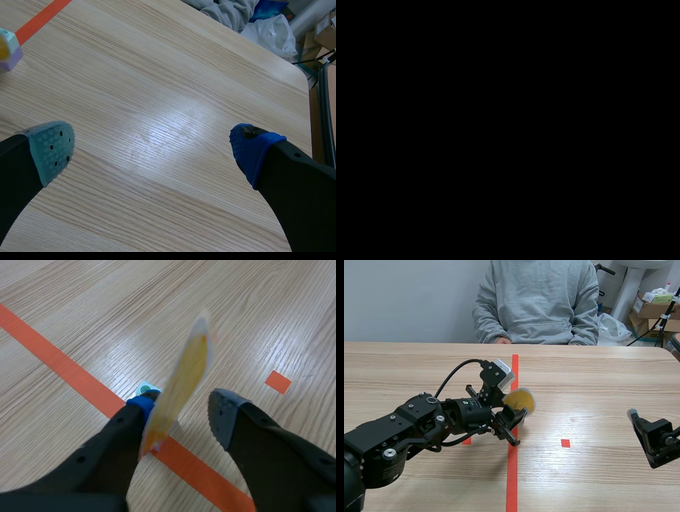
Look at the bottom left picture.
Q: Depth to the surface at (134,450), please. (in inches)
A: 4.5 inches from the camera.
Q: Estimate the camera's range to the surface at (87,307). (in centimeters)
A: Estimated at 23.7 centimeters.
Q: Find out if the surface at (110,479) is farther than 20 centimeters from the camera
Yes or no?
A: no
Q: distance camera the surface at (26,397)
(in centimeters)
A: About 18.3 centimeters from the camera.
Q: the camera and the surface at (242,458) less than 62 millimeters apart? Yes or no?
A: no
